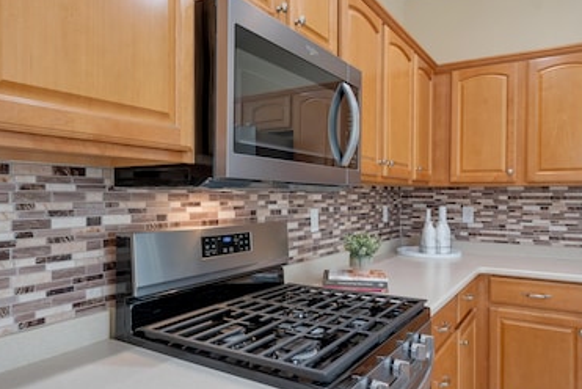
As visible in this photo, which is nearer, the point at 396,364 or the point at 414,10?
the point at 396,364

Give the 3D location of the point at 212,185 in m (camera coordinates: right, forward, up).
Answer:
(-0.20, 1.14, 0.02)

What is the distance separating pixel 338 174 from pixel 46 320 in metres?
0.94

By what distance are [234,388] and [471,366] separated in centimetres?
187

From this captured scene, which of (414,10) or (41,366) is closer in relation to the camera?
(41,366)

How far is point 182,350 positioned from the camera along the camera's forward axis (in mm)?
1040

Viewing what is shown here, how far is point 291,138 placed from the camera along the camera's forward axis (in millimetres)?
1270

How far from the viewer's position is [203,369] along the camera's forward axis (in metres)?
0.97

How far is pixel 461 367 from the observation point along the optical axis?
2100 millimetres

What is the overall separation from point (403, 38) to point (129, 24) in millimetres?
1756

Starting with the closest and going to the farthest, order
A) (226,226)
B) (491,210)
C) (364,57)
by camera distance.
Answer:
(226,226) → (364,57) → (491,210)

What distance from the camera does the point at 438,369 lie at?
1700 millimetres

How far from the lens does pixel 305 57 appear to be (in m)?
1.30

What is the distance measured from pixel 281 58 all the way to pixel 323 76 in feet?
0.77

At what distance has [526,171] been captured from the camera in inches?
107

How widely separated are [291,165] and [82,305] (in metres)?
0.65

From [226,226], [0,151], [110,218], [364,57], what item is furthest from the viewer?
[364,57]

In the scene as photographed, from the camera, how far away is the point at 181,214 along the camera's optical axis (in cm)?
141

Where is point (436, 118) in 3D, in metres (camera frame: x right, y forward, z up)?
(0.93, 2.96, 0.48)

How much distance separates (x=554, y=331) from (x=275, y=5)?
2.14 metres

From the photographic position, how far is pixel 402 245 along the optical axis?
3310 millimetres

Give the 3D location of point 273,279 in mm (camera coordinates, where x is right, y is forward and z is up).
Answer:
(-69, 1691, -327)

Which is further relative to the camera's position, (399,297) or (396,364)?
(399,297)
